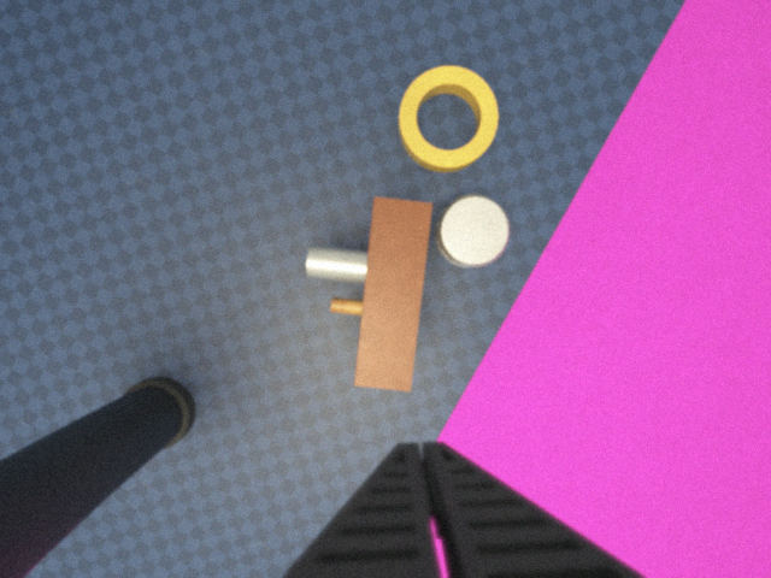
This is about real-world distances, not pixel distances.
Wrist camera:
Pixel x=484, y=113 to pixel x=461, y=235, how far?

144 millimetres

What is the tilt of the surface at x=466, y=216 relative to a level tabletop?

0°

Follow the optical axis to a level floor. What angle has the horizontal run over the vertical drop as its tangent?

4°

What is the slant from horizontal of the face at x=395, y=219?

0°

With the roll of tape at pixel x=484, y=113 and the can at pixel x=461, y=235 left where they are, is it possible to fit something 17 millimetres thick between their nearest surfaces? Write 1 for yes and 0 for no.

1

